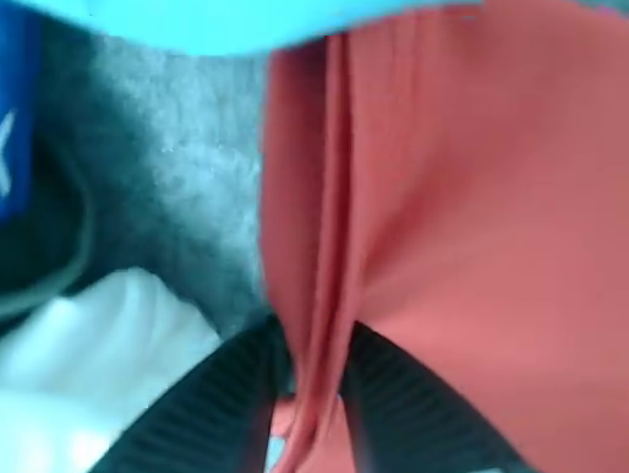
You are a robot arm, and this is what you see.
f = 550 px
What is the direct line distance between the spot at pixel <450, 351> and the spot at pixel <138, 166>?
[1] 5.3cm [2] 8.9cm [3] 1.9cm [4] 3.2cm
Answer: 2
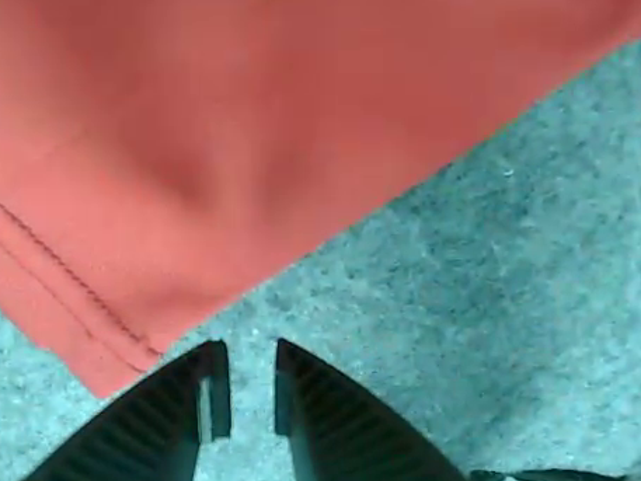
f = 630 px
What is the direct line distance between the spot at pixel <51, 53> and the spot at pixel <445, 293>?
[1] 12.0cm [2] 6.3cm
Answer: 1
